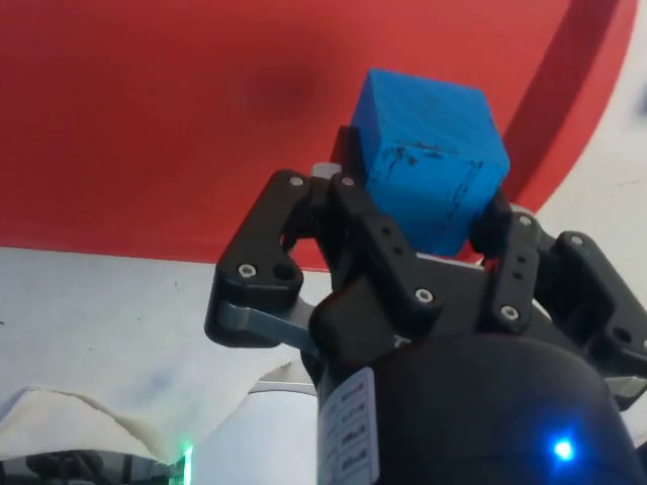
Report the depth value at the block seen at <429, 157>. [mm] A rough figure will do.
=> 191
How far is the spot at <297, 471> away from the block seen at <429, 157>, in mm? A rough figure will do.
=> 451
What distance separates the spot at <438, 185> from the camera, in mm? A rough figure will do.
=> 199
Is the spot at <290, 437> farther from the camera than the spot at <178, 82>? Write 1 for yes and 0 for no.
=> 1
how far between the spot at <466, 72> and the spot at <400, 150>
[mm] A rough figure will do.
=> 183
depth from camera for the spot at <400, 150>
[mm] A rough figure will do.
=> 189
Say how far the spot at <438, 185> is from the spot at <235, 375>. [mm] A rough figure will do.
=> 352
